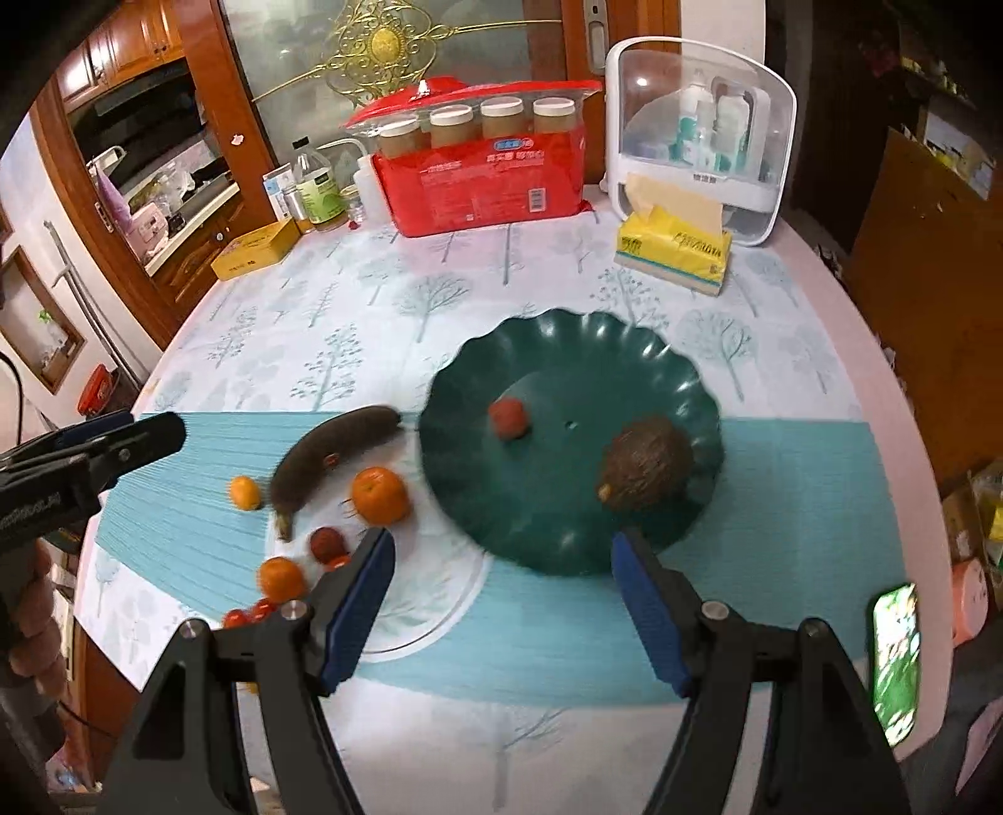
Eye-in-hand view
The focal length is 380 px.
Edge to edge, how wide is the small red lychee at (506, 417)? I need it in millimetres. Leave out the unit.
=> 29
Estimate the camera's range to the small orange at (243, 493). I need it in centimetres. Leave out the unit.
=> 28.8
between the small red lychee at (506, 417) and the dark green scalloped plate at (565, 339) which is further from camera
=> dark green scalloped plate
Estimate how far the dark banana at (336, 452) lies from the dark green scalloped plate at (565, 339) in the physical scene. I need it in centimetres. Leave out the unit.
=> 23.0
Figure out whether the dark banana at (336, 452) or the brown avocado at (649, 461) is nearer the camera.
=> brown avocado
